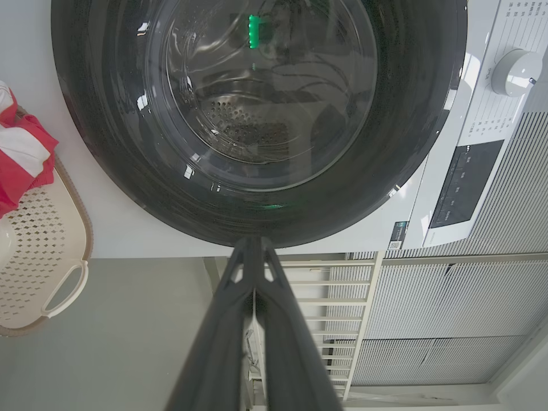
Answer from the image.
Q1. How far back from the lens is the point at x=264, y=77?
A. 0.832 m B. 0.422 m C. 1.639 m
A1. B. 0.422 m

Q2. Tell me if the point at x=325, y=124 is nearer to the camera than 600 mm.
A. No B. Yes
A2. B. Yes

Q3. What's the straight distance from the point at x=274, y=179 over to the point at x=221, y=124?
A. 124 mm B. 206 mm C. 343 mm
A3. A. 124 mm

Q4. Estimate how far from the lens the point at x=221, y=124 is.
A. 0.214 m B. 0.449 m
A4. B. 0.449 m

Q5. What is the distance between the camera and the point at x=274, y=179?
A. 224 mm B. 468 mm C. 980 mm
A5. B. 468 mm

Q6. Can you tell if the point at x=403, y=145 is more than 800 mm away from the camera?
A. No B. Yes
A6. A. No

